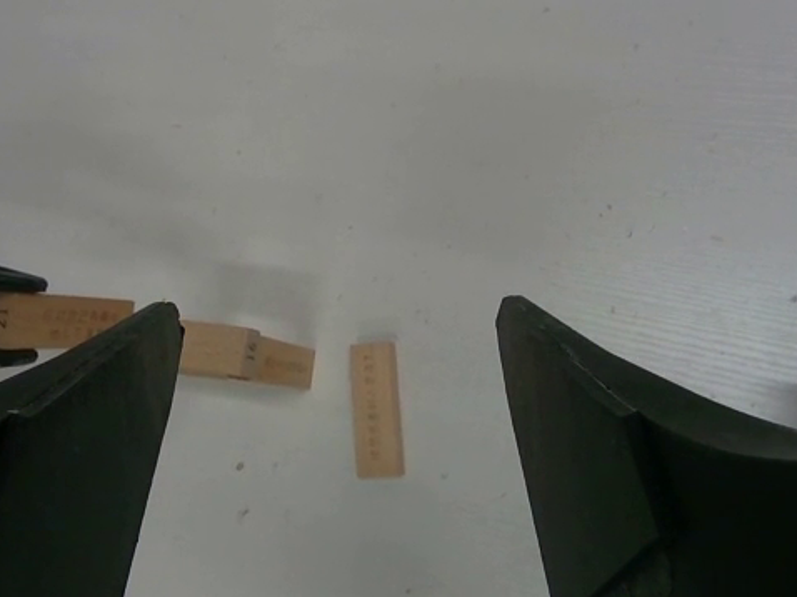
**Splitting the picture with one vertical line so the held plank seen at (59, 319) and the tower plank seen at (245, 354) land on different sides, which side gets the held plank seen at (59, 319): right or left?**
left

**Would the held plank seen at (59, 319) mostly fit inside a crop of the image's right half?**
no

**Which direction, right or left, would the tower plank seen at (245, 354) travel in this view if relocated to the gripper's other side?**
right

